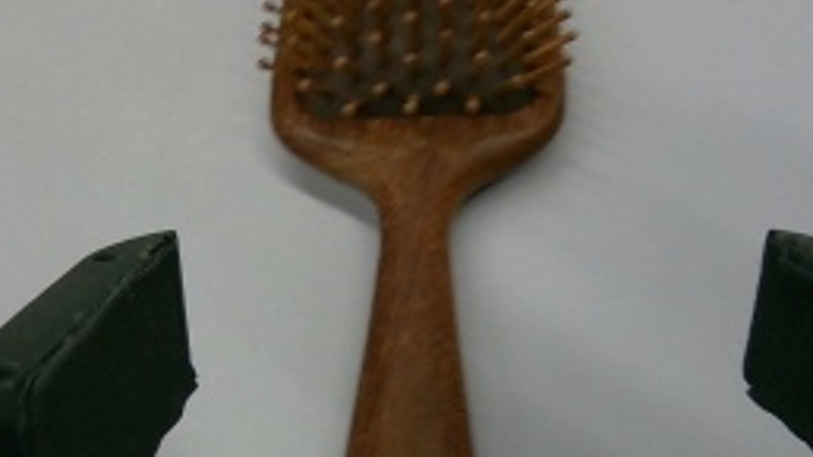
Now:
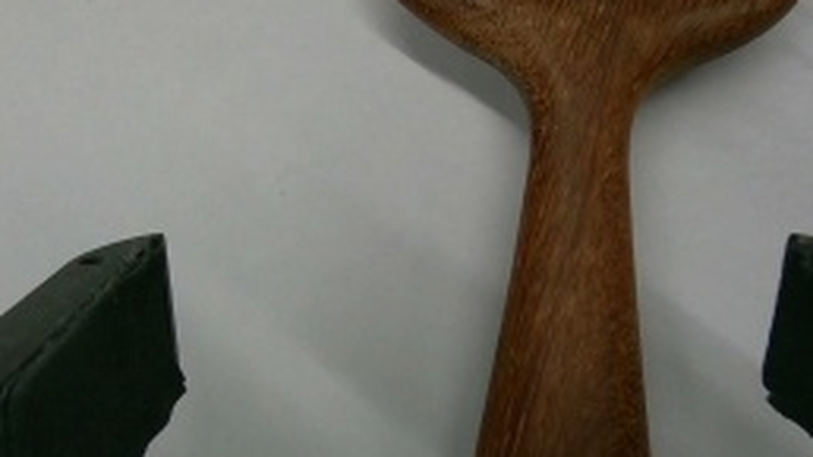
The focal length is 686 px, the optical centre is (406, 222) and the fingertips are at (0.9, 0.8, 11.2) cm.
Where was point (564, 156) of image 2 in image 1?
[400, 240]
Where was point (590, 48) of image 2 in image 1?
[415, 169]
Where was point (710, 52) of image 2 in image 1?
[502, 165]
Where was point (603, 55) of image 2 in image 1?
[424, 173]
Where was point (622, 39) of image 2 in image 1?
[437, 161]
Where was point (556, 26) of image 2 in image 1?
[392, 157]
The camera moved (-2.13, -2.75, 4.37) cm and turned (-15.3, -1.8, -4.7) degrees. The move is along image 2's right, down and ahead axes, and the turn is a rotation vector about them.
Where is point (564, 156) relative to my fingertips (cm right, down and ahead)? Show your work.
Match in image 1: (400, 240)
Lens distortion: small
Without the rotation = (400, 240) rotated by (15.3, 1.8, 4.7) degrees = (428, 54)
Shift in x = 428 - 564 = -136 px
Pixels from centre = 428 - 406 = 22 px
Depth = (focal length × move right - pixels from centre × move ahead) / shift = (686 × (-2.13) - 22 × 4.37) / (-136) = (-1461.18 - 96.14) / (-136) = -1557.32 / (-136) = 11.5 cm
Right of the camera = (x - centre x) × depth / focal length = (564 - 406) × 11.5 / 686 = 2.6 cm
Down from the camera = (y - centre y) × depth / focal length = (156 - 222) × 11.5 / 686 = -1.1 cm
Offset = (right, down, depth) - fingertips = (2.6, -1.1, 11.5) - (0.9, 0.8, 11.2) = (1.7, -1.9, 0.3) cm
Would the fingertips close on that exact spot? maybe
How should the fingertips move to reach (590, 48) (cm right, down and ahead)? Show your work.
Match in image 1: (415, 169)
Lens distortion: small
Without the rotation = (415, 169) rotated by (15.3, 1.8, 4.7) degrees = (450, -22)
Shift in x = 450 - 590 = -140 px
Pixels from centre = 450 - 406 = 44 px
Depth = (focal length × move right - pixels from centre × move ahead) / shift = (686 × (-2.13) - 44 × 4.37) / (-140) = (-1461.18 - 192.28) / (-140) = -1653.46 / (-140) = 11.8 cm
Right of the camera = (x - centre x) × depth / focal length = (590 - 406) × 11.8 / 686 = 3.2 cm
Down from the camera = (y - centre y) × depth / focal length = (48 - 222) × 11.8 / 686 = -3.0 cm
Offset = (right, down, depth) - fingertips = (3.2, -3.0, 11.8) - (0.9, 0.8, 11.2) = (2.3, -3.8, 0.6) cm
Would the fingertips close on that exact spot? no
